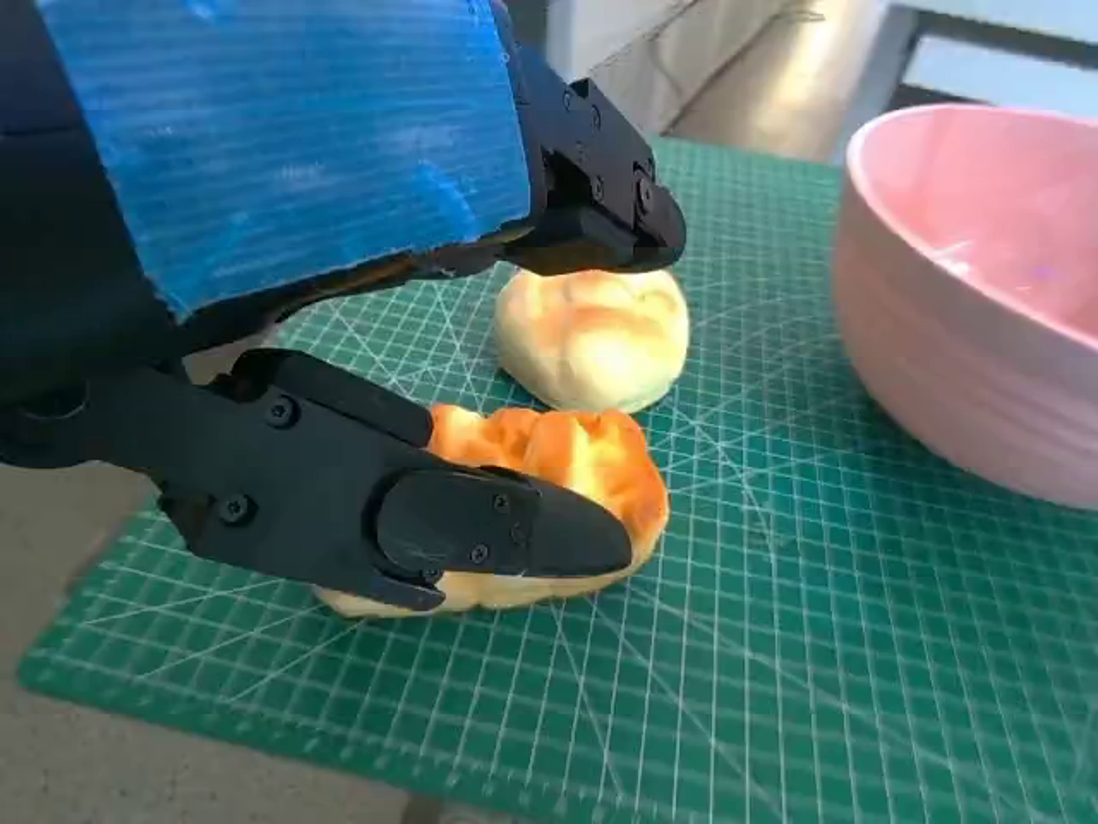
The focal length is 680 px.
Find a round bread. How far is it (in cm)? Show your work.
Pixel: (592, 342)
Edge pixels: (496, 340), (686, 342)
Span in the image = sqrt((686 - 496)**2 + (342 - 340)**2) = 190 px
Real span ~ 7.4 cm
Depth = focal length * real span / span in the image = 680 * 7.4 / 190 = 26.5 cm
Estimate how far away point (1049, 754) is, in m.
0.190
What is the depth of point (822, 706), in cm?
19.4
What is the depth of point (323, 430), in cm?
8.8
